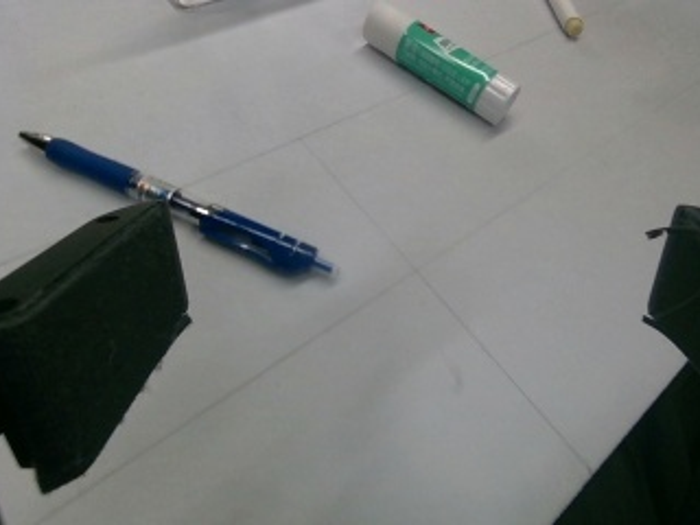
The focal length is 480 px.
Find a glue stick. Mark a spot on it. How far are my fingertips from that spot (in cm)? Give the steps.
Where the fingertips would meet: pixel (406, 242), depth ≈ 10.8 cm
Glue stick: pixel (442, 62), depth ≈ 26.4 cm
Forward = object depth − fingertip depth = 26.4 − 10.8 = 15.6 cm
Right of the fingertips ≈ 2.7 cm
Down from the fingertips ≈ -10.7 cm
Straight-line distance = √(forward² + right² + down²) = √(15.6² + 2.7² + (-10.7)²) = 19.1 cm
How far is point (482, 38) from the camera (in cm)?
31.7
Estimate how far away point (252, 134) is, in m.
0.238
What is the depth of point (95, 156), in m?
0.204
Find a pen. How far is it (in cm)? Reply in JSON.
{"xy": [180, 202], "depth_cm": 20.2}
